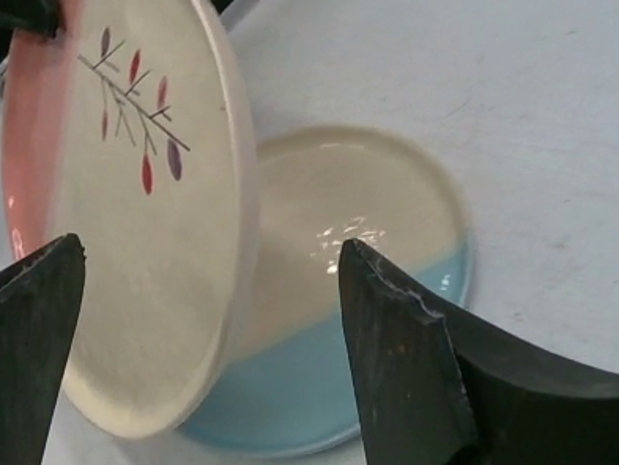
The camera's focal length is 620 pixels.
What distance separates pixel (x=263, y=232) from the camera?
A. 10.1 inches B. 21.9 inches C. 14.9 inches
C.
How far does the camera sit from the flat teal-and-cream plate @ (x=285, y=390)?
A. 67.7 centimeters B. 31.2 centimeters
B.
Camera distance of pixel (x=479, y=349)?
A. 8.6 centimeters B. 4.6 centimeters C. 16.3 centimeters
A.
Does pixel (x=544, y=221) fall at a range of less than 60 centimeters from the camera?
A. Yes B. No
A.
